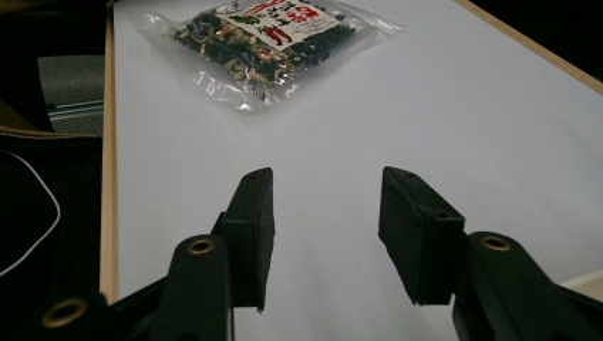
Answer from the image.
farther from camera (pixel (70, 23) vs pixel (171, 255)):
pixel (70, 23)
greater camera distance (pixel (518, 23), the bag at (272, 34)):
pixel (518, 23)
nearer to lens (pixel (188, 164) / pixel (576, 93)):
pixel (188, 164)
